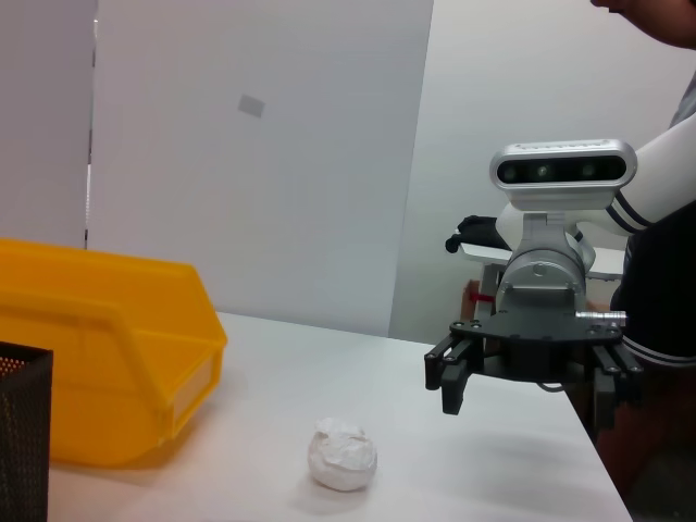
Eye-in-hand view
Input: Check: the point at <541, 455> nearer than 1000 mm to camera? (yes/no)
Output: Yes.
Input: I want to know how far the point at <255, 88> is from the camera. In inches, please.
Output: About 31.3 in from the camera.
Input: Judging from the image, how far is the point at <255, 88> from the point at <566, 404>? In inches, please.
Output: Best guess: 19.5 in.
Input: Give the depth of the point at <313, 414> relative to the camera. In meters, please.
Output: I'd say 0.568 m.
